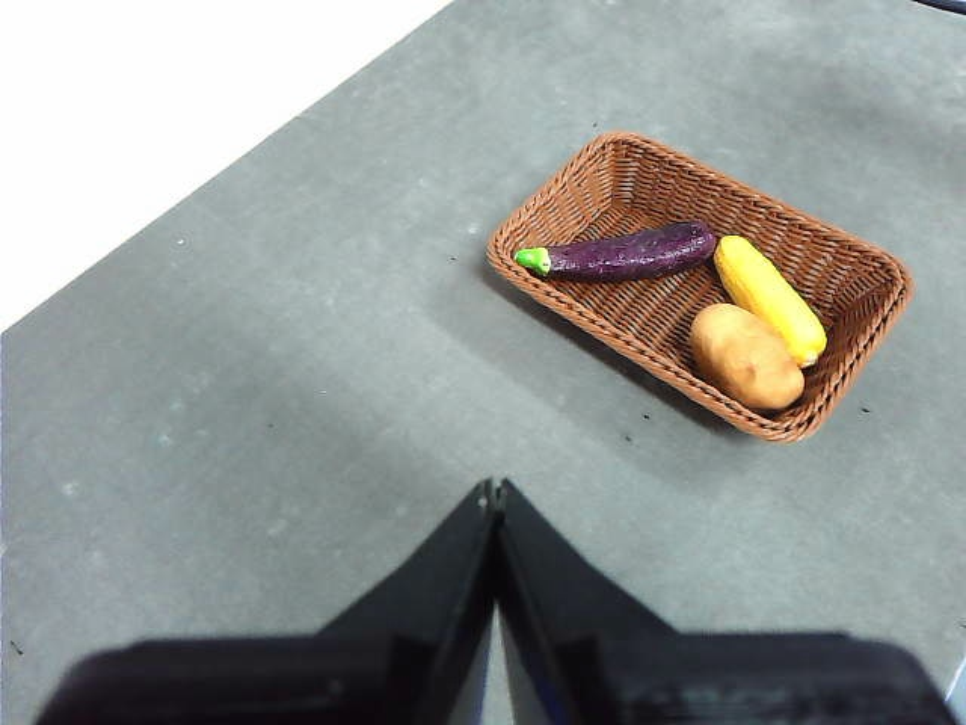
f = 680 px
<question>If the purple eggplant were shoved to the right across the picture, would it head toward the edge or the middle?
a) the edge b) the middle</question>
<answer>a) the edge</answer>
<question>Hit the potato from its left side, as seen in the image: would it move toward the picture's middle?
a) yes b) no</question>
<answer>b) no</answer>
